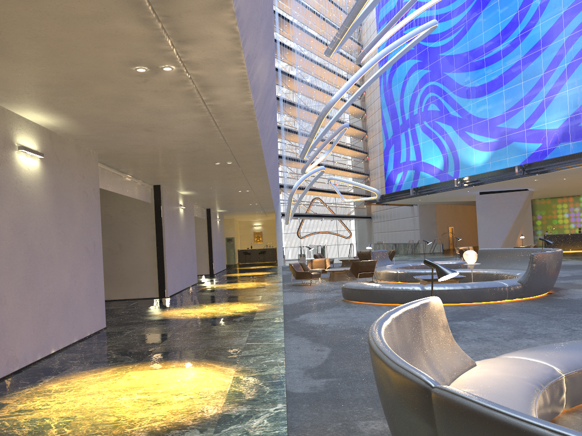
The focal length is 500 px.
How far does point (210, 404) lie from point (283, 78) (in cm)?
4472

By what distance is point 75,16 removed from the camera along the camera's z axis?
4157mm

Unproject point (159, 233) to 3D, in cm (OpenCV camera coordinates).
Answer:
(-399, -5, 1526)

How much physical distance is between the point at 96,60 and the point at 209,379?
3618 mm

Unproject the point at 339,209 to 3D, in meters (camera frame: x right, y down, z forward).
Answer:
(5.09, -2.76, 53.34)

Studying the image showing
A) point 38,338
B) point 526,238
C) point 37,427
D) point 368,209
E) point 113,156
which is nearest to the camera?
point 37,427

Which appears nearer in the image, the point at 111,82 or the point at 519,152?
the point at 111,82

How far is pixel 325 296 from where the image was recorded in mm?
13268

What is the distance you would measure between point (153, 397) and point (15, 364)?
8.45 feet

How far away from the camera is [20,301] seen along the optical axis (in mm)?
6723

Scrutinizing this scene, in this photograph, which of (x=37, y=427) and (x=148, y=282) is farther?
(x=148, y=282)

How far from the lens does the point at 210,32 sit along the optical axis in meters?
4.60

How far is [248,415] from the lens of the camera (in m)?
4.42

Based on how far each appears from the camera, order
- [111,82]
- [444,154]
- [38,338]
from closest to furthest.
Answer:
1. [111,82]
2. [38,338]
3. [444,154]

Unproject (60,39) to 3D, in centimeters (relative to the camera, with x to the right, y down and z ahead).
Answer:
(-210, -178, 458)

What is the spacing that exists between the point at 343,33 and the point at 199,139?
10785 millimetres

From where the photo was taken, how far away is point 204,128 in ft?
27.4

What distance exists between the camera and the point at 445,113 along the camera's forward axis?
33.4m

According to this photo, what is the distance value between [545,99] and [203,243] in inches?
744

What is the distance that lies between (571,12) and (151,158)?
2266 cm

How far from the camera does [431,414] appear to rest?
5.79ft

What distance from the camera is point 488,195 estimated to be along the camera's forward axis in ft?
108

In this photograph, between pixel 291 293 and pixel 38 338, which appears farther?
pixel 291 293
